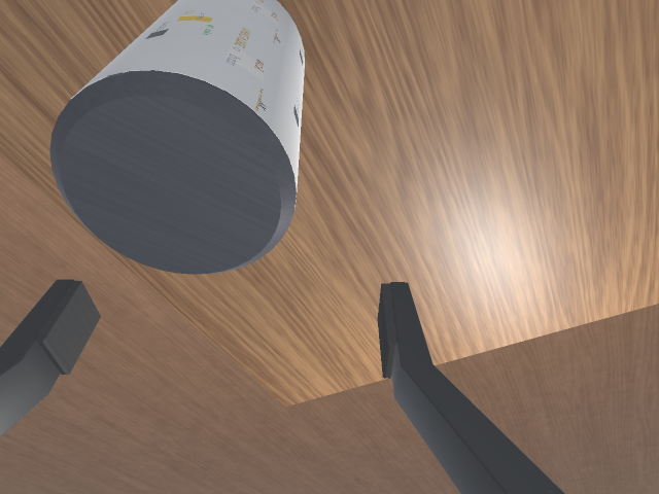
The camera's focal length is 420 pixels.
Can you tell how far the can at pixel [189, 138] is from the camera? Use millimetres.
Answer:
It's about 105 millimetres away.
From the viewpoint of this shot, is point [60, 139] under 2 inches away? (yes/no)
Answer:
No
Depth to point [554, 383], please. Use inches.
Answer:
Roughly 69.4 inches.
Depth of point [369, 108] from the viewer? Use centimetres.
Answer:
About 22.7 centimetres from the camera.
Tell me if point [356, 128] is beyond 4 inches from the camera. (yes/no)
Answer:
Yes
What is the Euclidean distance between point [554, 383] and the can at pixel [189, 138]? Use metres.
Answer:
I'd say 2.008 metres.
